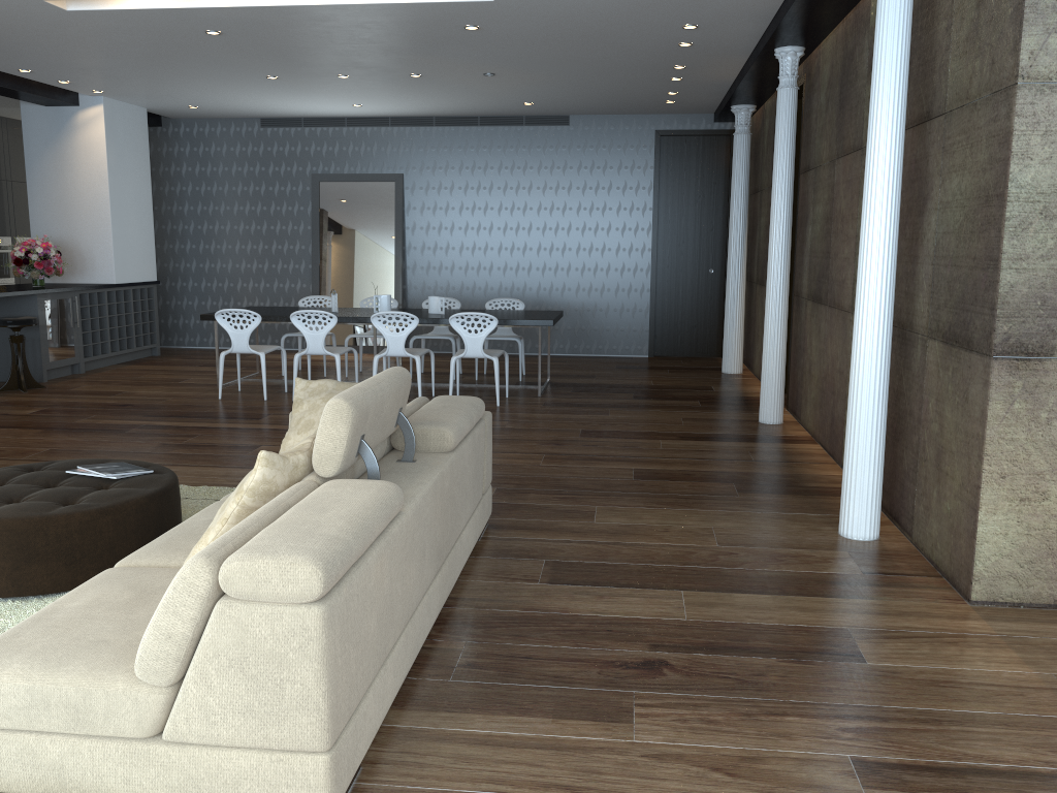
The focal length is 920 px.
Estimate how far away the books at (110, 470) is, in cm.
423.3
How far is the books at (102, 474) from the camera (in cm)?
421.4
